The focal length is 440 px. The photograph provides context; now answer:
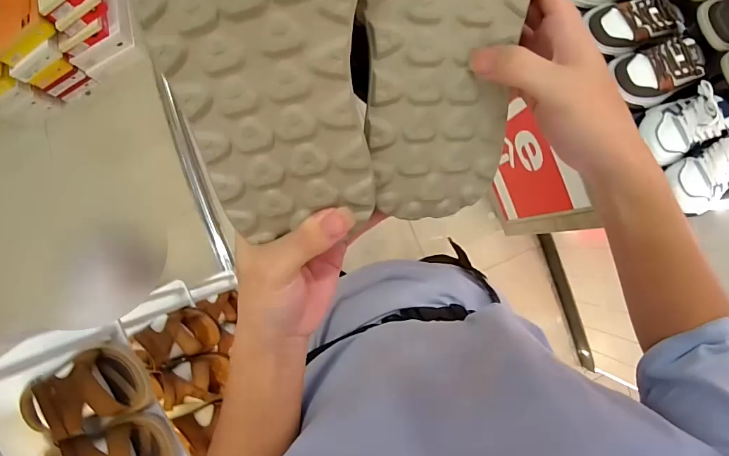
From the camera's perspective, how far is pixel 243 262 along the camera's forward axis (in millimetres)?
272

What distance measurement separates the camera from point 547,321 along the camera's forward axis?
1562 millimetres

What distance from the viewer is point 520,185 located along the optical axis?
117.1cm

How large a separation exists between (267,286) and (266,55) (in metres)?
0.140

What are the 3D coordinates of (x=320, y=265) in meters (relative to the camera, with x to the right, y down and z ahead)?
(-0.030, 0.026, 0.300)

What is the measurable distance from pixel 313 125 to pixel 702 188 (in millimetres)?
707

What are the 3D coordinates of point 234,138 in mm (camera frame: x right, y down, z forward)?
(-66, -46, 211)

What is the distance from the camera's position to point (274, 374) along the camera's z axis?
0.961 feet

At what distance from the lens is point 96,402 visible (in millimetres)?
483

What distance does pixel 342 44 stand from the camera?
187 mm

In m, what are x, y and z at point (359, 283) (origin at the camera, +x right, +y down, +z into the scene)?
(-0.006, 0.061, 0.476)

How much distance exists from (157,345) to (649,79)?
1068 mm

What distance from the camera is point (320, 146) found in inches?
8.81

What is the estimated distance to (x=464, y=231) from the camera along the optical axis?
58.30 inches

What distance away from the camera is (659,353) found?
26.6cm
